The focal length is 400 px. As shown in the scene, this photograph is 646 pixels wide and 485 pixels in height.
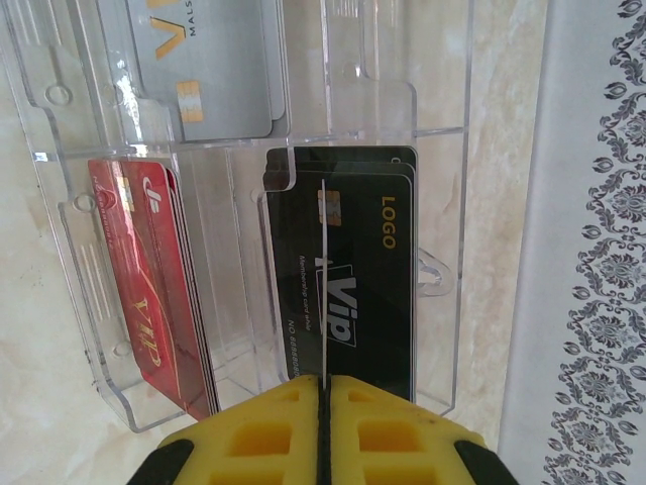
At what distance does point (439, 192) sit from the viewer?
27.2cm

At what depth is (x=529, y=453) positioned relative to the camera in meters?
0.447

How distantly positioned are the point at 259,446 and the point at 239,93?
87mm

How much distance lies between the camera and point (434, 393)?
12.79 inches

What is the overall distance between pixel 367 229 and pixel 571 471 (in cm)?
45.8

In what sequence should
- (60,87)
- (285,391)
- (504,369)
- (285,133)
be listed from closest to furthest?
(285,391) < (285,133) < (60,87) < (504,369)

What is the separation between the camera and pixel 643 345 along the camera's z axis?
342mm

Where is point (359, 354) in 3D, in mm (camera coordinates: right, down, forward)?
(12, 35, 131)

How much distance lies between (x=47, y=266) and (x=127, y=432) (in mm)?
82

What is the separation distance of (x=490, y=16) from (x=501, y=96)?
5.6 centimetres

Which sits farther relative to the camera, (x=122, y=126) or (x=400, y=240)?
(x=122, y=126)

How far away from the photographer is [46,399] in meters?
0.150

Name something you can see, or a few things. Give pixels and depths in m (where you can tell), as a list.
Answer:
- whitish-grey card (212, 71): 0.109 m
- black cards (368, 293): 0.122 m
- held card (325, 303): 0.133 m
- red card (141, 293): 0.139 m
- clear tray (444, 131)

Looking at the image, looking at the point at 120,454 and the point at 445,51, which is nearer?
the point at 120,454

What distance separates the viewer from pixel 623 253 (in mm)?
338

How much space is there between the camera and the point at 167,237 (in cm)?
11.5

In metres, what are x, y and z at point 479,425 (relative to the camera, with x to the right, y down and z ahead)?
(0.156, 0.178, 0.392)

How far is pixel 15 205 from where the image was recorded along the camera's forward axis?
132 mm
